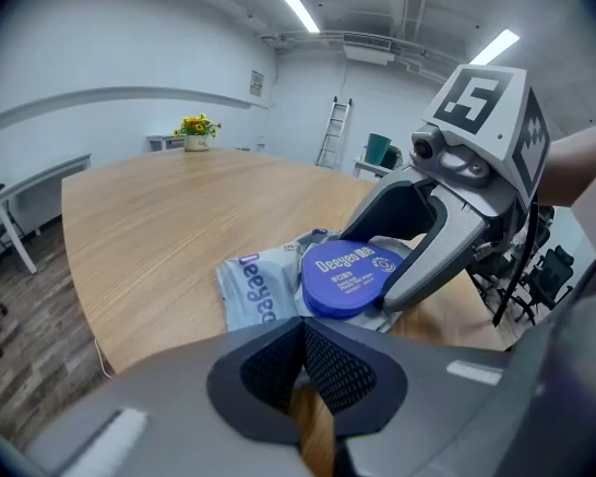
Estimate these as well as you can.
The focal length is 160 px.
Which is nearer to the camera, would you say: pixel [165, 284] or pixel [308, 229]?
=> pixel [165, 284]
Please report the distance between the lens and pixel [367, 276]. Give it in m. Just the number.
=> 0.117
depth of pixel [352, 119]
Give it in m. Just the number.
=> 3.056
